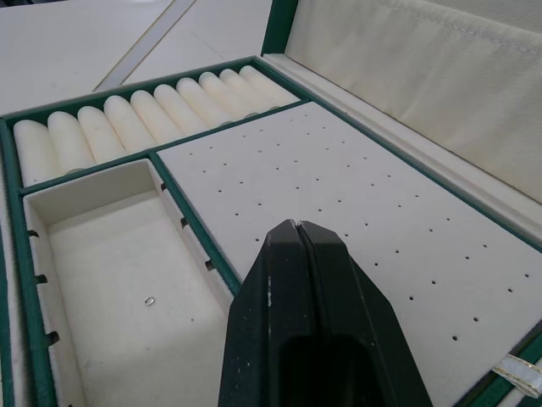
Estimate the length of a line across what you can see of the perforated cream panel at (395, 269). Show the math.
Actual size: about 12.7 cm
Edge pixels: (200, 139), (511, 346)
Apparent size = sqrt((511 - 200)^2 + (346 - 139)^2) = 374 px
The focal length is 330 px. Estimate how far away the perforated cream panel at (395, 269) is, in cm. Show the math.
Depth = focal length * actual size / apparent size = 330 * 12.7 / 374 = 11.2 cm
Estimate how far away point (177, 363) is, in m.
0.094
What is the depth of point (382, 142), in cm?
15.1
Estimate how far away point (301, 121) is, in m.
0.153
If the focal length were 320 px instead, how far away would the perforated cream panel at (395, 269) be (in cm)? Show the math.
Depth = focal length * actual size / apparent size = 320 * 12.7 / 374 = 10.9 cm
